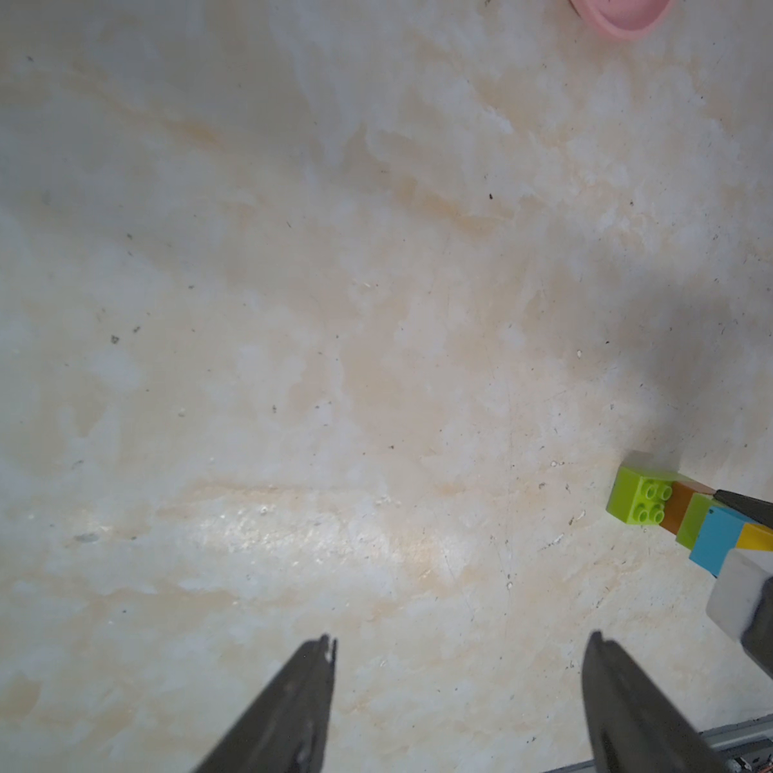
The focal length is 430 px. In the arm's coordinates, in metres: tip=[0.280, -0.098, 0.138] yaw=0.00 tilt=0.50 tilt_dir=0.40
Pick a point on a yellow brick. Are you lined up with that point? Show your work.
Yellow brick: at (768, 538)
Where the gripper would land: (325, 451)
Error right in the picture: about 0.194 m
Error up in the picture: about -0.045 m
Picture right, in the arm's axes = (cos(yaw), sin(yaw)) = (cos(0.00), sin(0.00)) = (1.000, 0.000)
Picture up, in the arm's axes = (-sin(yaw), cos(yaw)) = (0.000, 1.000)
Move = error right * picture right + error up * picture up = 0.194 * (1.000, 0.000) + (-0.045) * (0.000, 1.000) = (0.194, -0.045) m
Goal = tip + move = (0.280, -0.098) + (0.194, -0.045) = (0.474, -0.143) m
Distance to move = sqrt(0.194^2 + (-0.045)^2) = 0.199 m
Lined up (within 0.02 m)? 0.199 >= 0.02, so no
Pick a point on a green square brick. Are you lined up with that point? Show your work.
Green square brick: at (691, 522)
Where the gripper would land: (325, 451)
Error right in the picture: about 0.204 m
Error up in the picture: about -0.063 m
Picture right, in the arm's axes = (cos(yaw), sin(yaw)) = (cos(0.00), sin(0.00)) = (1.000, 0.000)
Picture up, in the arm's axes = (-sin(yaw), cos(yaw)) = (0.000, 1.000)
Move = error right * picture right + error up * picture up = 0.204 * (1.000, 0.000) + (-0.063) * (0.000, 1.000) = (0.204, -0.063) m
Goal = tip + move = (0.280, -0.098) + (0.204, -0.063) = (0.484, -0.161) m
Distance to move = sqrt(0.204^2 + (-0.063)^2) = 0.214 m
Lined up (within 0.02 m)? 0.214 >= 0.02, so no
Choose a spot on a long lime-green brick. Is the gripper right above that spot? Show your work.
Long lime-green brick: at (640, 500)
Where the gripper would land: (325, 451)
Error right in the picture: about 0.191 m
Error up in the picture: about -0.058 m
Picture right, in the arm's axes = (cos(yaw), sin(yaw)) = (cos(0.00), sin(0.00)) = (1.000, 0.000)
Picture up, in the arm's axes = (-sin(yaw), cos(yaw)) = (0.000, 1.000)
Move = error right * picture right + error up * picture up = 0.191 * (1.000, 0.000) + (-0.058) * (0.000, 1.000) = (0.191, -0.058) m
Goal = tip + move = (0.280, -0.098) + (0.191, -0.058) = (0.471, -0.156) m
Distance to move = sqrt(0.191^2 + (-0.058)^2) = 0.200 m
Lined up (within 0.02 m)? 0.200 >= 0.02, so no
